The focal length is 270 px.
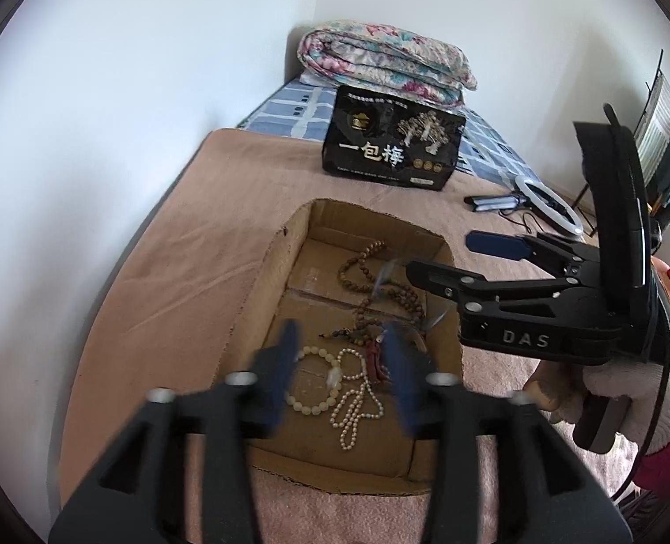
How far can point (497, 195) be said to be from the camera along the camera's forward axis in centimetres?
47.9

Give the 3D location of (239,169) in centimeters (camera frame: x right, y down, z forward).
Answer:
(-16.0, -16.9, 41.1)

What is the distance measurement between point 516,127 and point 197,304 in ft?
6.437

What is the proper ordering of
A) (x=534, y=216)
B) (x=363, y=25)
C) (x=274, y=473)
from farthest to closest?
(x=363, y=25) > (x=534, y=216) > (x=274, y=473)

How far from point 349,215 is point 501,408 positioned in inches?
10.30

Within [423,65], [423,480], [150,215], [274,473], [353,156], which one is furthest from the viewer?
[423,65]

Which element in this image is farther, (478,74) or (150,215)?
(478,74)

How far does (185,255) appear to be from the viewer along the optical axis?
28.6cm

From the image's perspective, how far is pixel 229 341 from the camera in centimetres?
17.6

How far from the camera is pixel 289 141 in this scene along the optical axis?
48.3 cm

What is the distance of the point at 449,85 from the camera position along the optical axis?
0.845 meters

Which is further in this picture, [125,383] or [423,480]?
[125,383]

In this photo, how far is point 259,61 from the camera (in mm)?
565

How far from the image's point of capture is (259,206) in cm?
35.9

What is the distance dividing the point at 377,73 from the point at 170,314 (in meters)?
1.068

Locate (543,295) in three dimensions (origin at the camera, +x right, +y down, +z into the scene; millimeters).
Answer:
(105, 13, 107)

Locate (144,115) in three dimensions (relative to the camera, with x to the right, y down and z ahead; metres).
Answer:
(-0.252, -0.200, 0.247)

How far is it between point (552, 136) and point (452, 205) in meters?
1.758

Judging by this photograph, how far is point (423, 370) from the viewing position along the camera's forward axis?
0.266ft

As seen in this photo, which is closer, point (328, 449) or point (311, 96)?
point (328, 449)

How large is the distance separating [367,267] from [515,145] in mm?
1829

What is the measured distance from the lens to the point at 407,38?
2.353 ft
